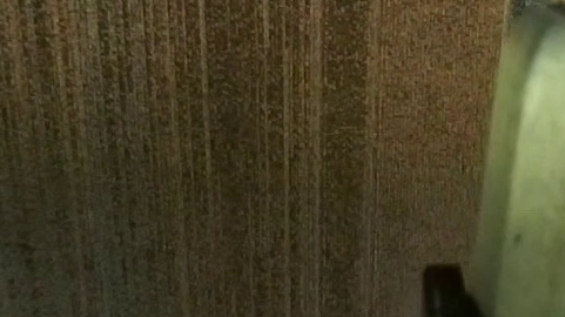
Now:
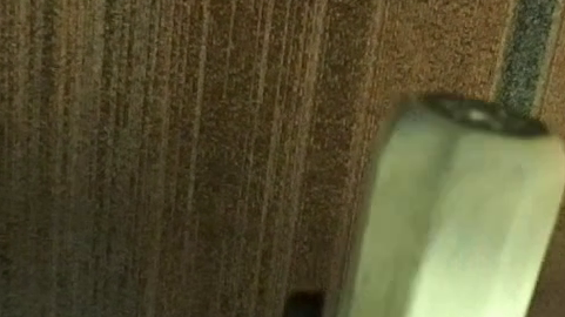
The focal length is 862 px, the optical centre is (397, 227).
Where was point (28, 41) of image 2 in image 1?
[18, 12]
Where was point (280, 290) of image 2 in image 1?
[312, 244]
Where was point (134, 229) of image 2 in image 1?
[155, 198]
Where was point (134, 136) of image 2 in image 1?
[142, 100]
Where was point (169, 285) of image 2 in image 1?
[199, 253]
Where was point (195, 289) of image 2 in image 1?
[226, 253]
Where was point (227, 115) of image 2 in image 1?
[234, 65]
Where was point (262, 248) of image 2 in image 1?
[289, 201]
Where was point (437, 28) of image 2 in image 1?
out of view
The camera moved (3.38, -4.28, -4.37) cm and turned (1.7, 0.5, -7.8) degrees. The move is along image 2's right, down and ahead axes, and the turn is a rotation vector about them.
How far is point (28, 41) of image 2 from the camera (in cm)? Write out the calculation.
Same point in image 1: (18, 12)
Lens distortion: small
With the camera's turn undone = (18, 12) rotated by (-1.7, -0.5, 7.8) degrees = (43, -11)
Parallax in y = -11 − 41 = -52 px
Pixels from centre = -11 − 227 = -238 px
Depth = (focal length × move down − pixels from centre × move ahead) ÷ parallax = (862 × (-4.28) − (-238) × (-4.37)) ÷ (-52) = (-3689.36 − 1040.06) ÷ (-52) = -4729.42 ÷ (-52) = 91.0 cm
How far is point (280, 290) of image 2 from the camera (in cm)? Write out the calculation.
Same point in image 1: (312, 244)
Lens distortion: small
With the camera's turn undone = (312, 244) rotated by (-1.7, -0.5, 7.8) degrees = (301, 257)
Parallax in y = 257 − 290 = -33 px
Pixels from centre = 257 − 227 = 30 px
Depth = (focal length × move down − pixels from centre × move ahead) ÷ parallax = (862 × (-4.28) − 30 × (-4.37)) ÷ (-33) = (-3689.36 − (-131.1)) ÷ (-33) = -3558.26 ÷ (-33) = 107.8 cm
